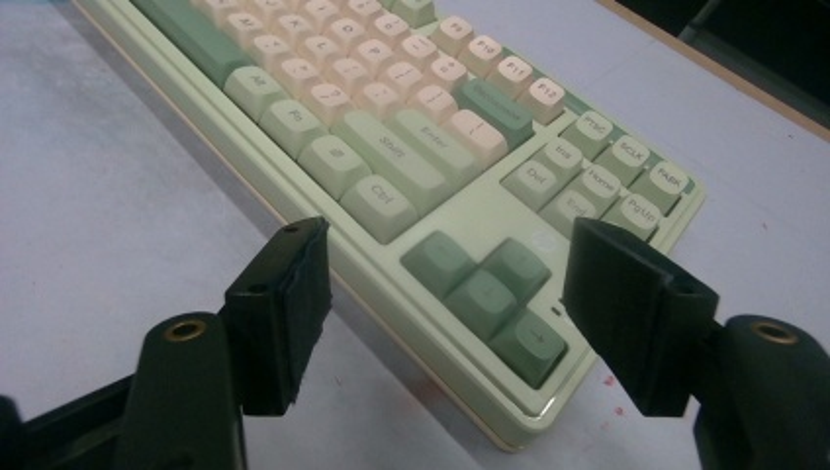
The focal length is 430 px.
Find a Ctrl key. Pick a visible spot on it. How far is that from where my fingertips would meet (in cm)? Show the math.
Where the fingertips would meet: pixel (447, 259), depth ≈ 11.2 cm
Ctrl key: pixel (372, 200), depth ≈ 14.3 cm
Forward = object depth − fingertip depth = 14.3 − 11.2 = 3.1 cm
Right of the fingertips ≈ -2.3 cm
Down from the fingertips ≈ -1.8 cm
Total distance = √(forward² + right² + down²) = √(3.1² + (-2.3)² + (-1.8)²) = 4.3 cm
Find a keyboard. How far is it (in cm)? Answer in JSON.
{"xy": [388, 122], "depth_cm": 17.2}
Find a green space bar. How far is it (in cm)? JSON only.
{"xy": [208, 47], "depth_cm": 17.0}
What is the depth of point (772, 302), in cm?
20.9
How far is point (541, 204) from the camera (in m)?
0.166
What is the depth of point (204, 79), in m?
0.169
